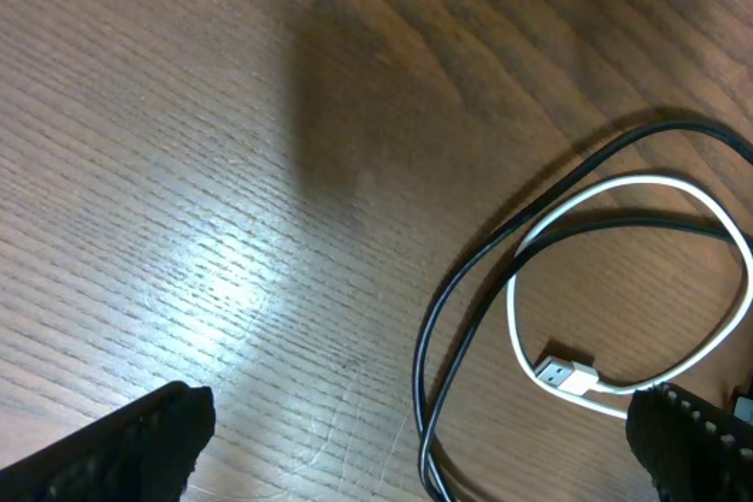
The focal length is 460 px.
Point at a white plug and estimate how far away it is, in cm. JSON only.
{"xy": [572, 376], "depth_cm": 20.1}
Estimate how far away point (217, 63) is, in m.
0.15
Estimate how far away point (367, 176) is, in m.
0.17
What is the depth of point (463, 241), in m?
0.18
